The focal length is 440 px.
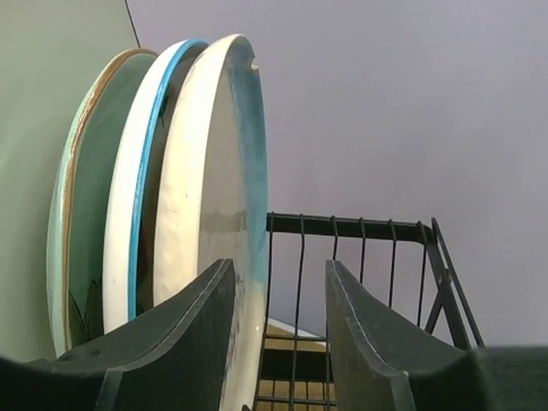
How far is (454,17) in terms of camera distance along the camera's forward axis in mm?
368

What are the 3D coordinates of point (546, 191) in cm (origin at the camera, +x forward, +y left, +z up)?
(40.6, -25.9, 1.3)

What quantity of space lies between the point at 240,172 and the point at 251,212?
0.171ft

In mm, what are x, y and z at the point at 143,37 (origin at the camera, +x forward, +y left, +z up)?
(506, 146, 187)

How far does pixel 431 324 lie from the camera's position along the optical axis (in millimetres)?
323

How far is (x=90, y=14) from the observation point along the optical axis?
211mm

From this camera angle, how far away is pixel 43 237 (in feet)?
0.592

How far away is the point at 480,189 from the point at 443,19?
0.545 feet

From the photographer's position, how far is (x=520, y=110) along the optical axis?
38.3cm

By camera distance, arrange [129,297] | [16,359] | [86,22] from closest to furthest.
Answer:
1. [129,297]
2. [16,359]
3. [86,22]

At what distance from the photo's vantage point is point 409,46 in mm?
396

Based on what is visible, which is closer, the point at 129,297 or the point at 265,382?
the point at 129,297

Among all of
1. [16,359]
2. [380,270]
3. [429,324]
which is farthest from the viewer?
[380,270]

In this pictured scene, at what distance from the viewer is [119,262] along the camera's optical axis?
13.6cm

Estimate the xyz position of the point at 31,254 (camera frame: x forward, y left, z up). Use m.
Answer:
(0.174, 0.093, -0.019)

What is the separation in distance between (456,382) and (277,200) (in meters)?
0.509

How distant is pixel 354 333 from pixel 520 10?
36.8 centimetres

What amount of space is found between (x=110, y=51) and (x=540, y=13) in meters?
0.324

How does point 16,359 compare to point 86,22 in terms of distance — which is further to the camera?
point 86,22

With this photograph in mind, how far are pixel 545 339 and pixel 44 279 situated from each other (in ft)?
1.654

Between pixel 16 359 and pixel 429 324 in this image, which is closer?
pixel 16 359

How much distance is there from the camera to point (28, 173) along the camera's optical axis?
175 mm

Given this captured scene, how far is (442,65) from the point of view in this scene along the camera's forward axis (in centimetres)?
39.2
